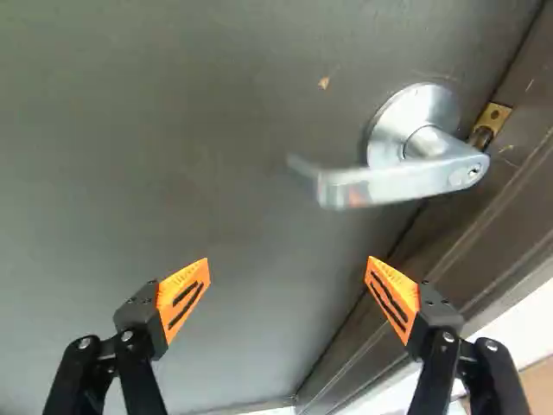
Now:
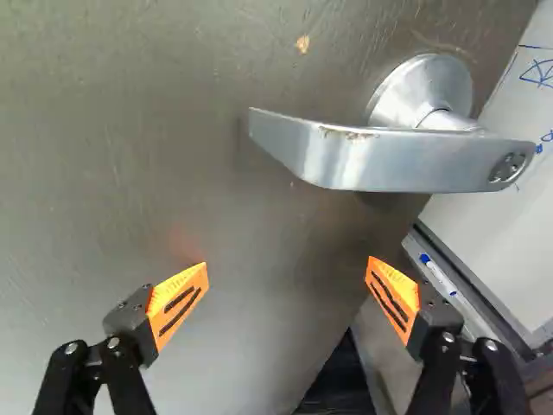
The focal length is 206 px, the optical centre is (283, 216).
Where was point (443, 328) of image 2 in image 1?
on the gripper
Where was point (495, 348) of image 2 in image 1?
on the gripper
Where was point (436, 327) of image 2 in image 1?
on the gripper
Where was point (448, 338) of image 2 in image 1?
on the gripper
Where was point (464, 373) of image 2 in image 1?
on the gripper
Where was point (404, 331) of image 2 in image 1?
on the gripper
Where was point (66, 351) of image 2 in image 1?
on the gripper
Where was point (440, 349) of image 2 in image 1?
on the gripper
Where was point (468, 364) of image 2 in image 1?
on the gripper
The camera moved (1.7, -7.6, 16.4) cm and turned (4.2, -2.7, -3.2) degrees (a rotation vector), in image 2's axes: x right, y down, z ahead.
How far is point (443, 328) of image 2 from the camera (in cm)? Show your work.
Same point in image 1: it moves with the camera, so can't triangulate
Depth by eye ≈ 10.8 cm
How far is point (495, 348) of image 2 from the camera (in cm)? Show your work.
Same point in image 1: it moves with the camera, so can't triangulate
Depth by eye ≈ 9.5 cm
